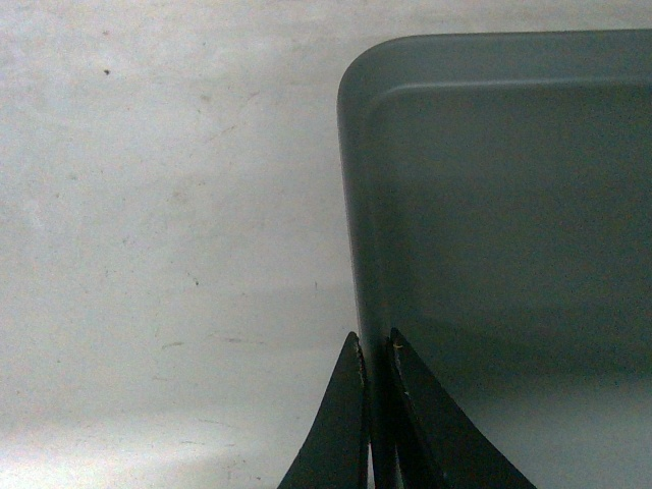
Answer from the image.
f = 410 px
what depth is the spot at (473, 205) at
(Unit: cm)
roughly 12.7cm

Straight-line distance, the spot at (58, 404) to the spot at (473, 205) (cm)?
roughly 13.0cm

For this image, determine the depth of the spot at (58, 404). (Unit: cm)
roughly 10.8cm

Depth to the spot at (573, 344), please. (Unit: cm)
roughly 10.4cm

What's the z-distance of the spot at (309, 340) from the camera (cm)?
roughly 11.5cm

